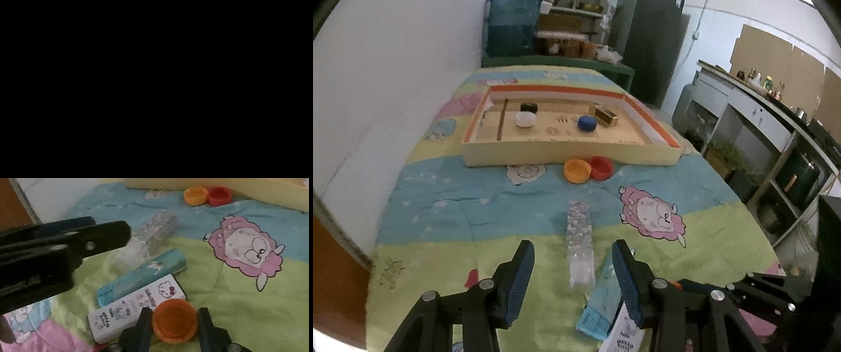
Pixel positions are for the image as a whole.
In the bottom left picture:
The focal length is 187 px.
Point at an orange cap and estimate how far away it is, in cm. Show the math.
Position in the image: (175, 320)
Edge pixels: (175, 298), (175, 344)
Size in pixels = 344 - 298 = 46 px
Physical size: about 3.0 cm
Depth = focal length * physical size / size in pixels = 187 * 3.0 / 46 = 12.2 cm
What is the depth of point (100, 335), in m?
0.12
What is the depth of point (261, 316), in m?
0.12
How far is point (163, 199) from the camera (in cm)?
24.2
